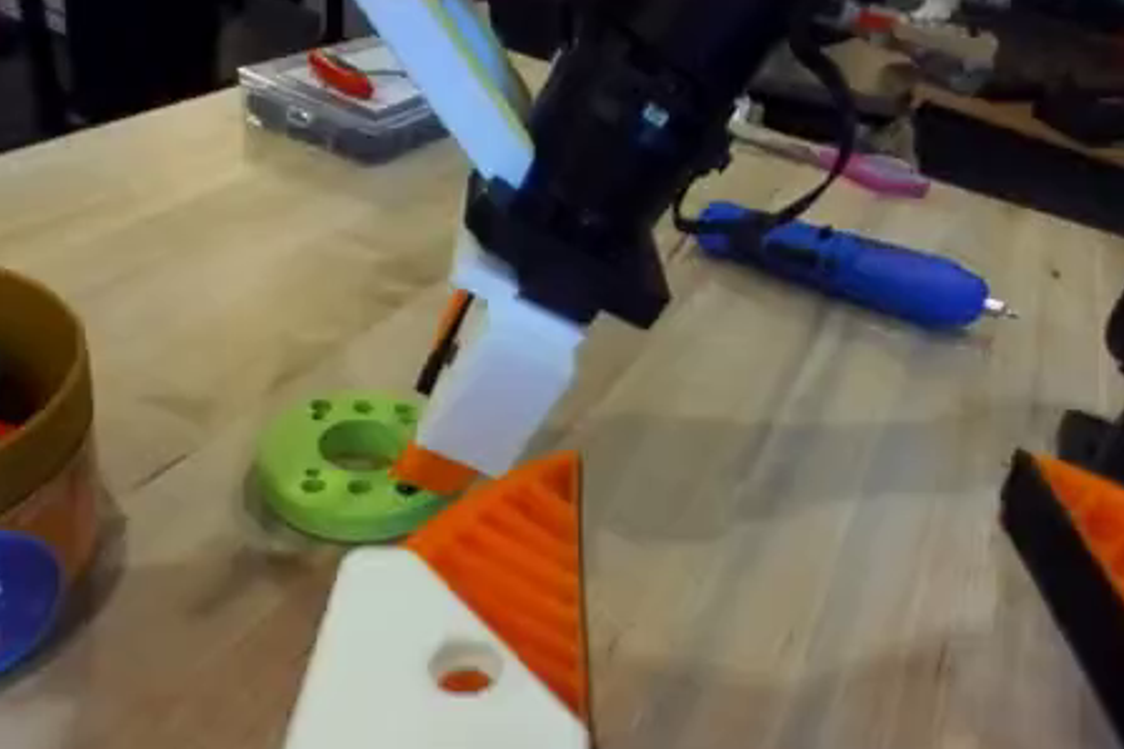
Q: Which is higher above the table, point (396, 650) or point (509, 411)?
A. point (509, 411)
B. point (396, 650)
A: B
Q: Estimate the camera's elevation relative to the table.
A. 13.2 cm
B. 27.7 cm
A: B
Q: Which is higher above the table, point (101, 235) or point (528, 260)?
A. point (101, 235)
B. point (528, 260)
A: B
